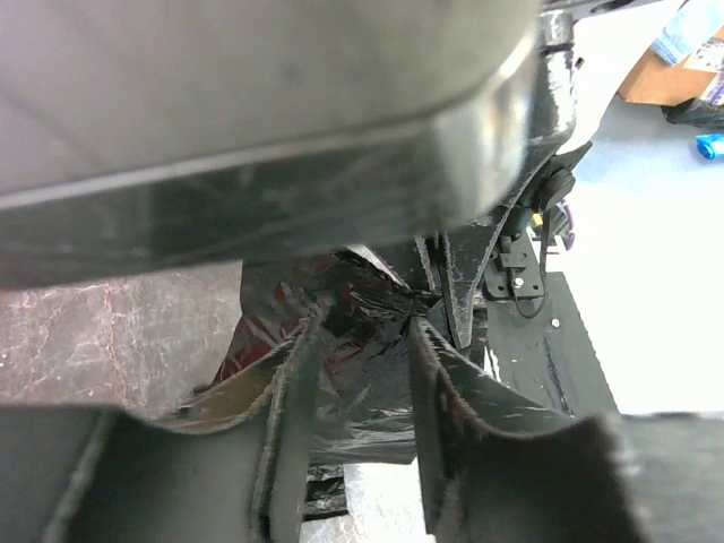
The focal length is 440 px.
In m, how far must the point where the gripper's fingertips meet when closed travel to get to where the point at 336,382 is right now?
0.027

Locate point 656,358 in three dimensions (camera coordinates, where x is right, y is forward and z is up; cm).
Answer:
(29.7, 45.3, -8.8)

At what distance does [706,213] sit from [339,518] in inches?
23.48

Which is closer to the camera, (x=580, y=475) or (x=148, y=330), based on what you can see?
(x=580, y=475)

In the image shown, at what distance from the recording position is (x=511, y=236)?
0.485 meters

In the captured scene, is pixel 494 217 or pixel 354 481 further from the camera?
pixel 354 481

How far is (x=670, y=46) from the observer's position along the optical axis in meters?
0.591

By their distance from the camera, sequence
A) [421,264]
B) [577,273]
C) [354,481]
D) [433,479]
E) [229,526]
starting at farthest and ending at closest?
[577,273] → [354,481] → [421,264] → [433,479] → [229,526]

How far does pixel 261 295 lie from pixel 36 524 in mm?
137

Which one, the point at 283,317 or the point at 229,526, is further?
the point at 283,317

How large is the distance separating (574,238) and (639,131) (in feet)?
0.886

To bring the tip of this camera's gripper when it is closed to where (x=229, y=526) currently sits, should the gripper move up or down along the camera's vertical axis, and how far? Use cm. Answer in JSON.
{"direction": "down", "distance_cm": 1.7}

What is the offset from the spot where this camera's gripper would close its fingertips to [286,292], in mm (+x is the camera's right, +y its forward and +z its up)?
(-28, 11, 13)

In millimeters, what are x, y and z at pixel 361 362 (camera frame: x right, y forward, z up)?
(-3, 158, -32)

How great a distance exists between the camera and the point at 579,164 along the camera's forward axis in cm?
59.0

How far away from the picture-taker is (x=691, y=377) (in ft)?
1.470

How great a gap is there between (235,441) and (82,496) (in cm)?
2.6

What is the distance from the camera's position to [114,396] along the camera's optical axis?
34.7 centimetres

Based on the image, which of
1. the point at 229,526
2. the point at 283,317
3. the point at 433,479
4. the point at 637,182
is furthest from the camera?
the point at 637,182

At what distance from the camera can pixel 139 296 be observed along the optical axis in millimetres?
392

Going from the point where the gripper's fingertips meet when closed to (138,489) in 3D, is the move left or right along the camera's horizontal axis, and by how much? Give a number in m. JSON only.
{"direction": "left", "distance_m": 0.019}

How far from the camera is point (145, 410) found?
34.5cm

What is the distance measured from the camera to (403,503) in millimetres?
344

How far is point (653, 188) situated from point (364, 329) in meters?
0.598

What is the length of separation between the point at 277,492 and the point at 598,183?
608 mm

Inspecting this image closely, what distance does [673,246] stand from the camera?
0.542m

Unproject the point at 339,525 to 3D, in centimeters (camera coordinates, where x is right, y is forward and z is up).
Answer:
(-2.2, 32.8, -18.8)
